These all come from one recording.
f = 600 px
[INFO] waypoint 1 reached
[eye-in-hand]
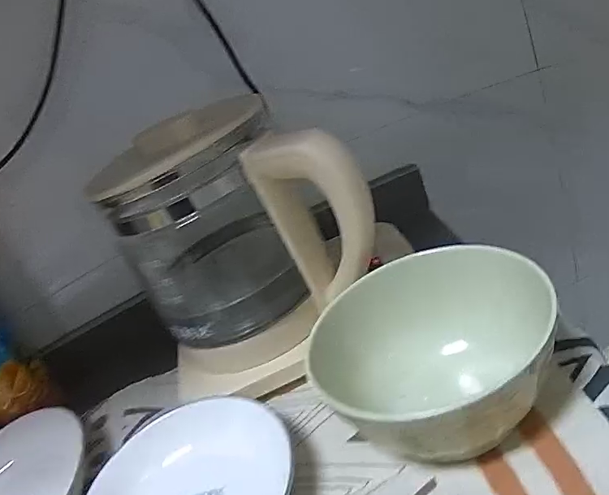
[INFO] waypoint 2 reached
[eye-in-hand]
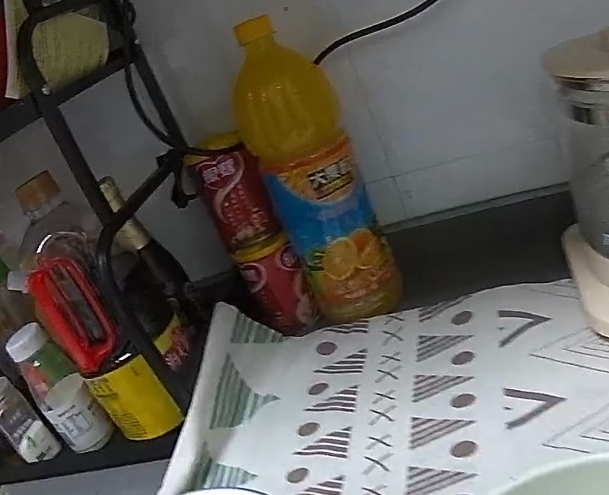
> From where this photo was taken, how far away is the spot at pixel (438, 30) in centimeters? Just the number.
49.3
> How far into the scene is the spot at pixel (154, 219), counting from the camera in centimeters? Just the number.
58.2
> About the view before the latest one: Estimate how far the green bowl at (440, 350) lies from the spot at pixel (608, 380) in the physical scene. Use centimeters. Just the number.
11.5
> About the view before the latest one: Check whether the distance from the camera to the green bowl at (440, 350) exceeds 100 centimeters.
nope
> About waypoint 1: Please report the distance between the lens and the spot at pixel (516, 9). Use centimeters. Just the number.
57.0
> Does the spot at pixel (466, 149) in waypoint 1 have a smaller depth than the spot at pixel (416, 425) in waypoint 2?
nope
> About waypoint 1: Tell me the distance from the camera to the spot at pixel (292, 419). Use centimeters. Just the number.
42.1
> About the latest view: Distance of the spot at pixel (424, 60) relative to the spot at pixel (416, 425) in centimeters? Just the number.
30.9
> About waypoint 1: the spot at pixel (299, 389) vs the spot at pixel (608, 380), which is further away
spot at pixel (299, 389)
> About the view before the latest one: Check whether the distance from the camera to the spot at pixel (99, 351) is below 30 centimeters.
nope
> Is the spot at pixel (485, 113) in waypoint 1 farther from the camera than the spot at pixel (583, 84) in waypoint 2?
yep
